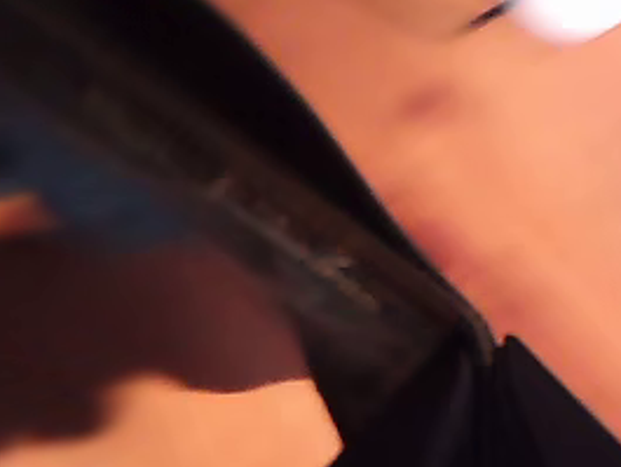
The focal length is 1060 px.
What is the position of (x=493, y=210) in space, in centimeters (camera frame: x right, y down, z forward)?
(8.5, -1.0, 49.2)

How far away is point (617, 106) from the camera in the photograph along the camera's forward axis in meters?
0.539

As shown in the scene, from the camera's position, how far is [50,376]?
0.403m

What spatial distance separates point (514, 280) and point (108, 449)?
191 millimetres

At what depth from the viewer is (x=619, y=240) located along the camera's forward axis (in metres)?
0.516

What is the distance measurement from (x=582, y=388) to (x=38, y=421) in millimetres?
234

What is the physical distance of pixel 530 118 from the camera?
51.5cm

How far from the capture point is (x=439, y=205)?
48.1 centimetres

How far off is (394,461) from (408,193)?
38.2 centimetres

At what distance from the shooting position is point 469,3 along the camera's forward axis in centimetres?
52.0

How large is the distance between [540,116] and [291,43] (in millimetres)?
133

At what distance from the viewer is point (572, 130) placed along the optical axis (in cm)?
52.3

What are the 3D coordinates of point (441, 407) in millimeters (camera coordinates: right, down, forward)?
(13, 18, 109)

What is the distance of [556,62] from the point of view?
0.532m

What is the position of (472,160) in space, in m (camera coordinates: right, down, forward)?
(0.075, -0.034, 0.495)

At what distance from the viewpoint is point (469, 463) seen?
11.5cm
